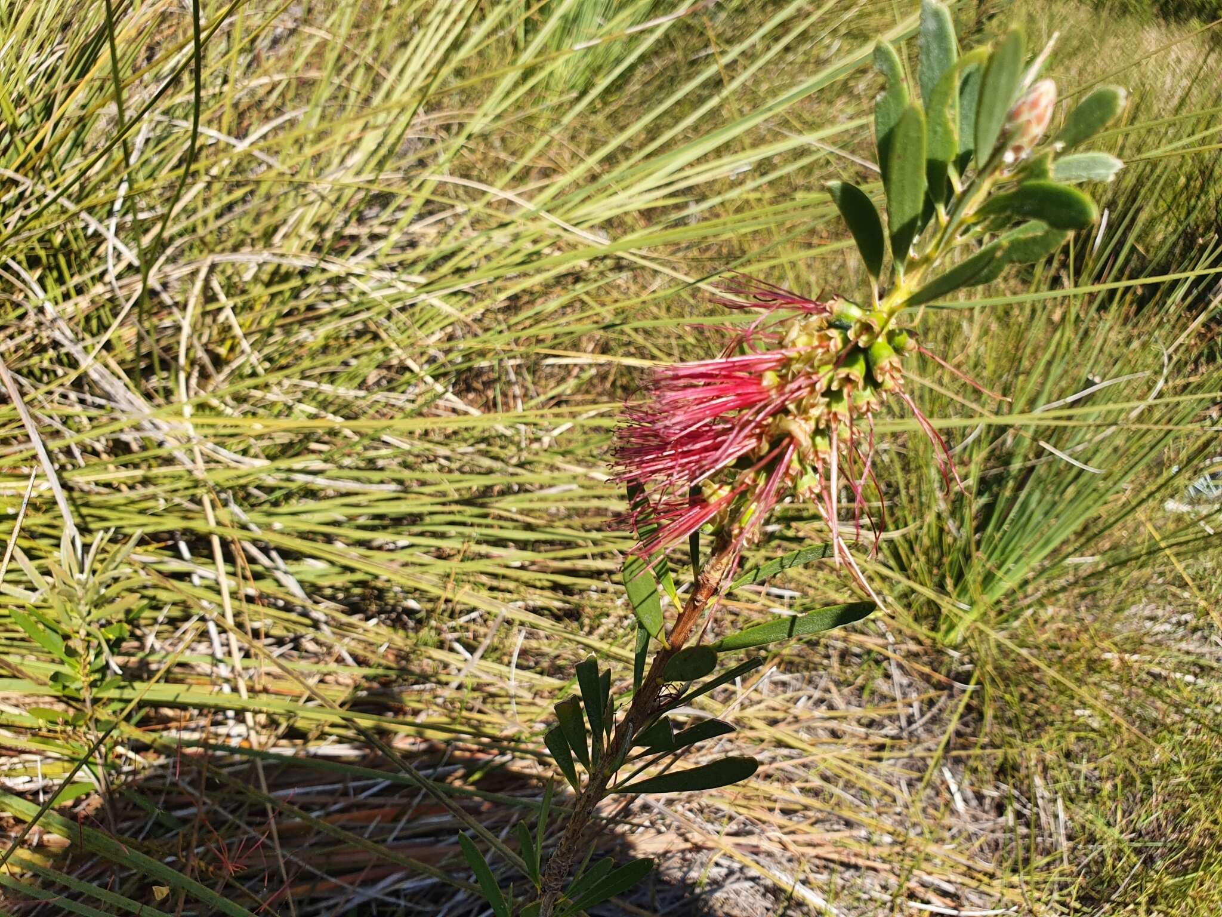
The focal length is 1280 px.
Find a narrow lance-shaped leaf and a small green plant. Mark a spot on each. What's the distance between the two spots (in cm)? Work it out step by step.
Narrow lance-shaped leaf: at (906, 182), depth ≈ 29.6 cm
Small green plant: at (83, 614), depth ≈ 53.5 cm
Gap in the image plane ≈ 31.5 cm
Depth gap = 53.5 − 29.6 = 23.9 cm
Straight-line distance = √(gap in the image plane² + depth gap²) = √(31.5² + 23.9²) = 39.5 cm
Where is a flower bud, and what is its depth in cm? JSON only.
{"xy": [1029, 120], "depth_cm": 28.3}
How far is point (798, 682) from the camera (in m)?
0.75
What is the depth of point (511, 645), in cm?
69.5
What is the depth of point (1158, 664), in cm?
75.9
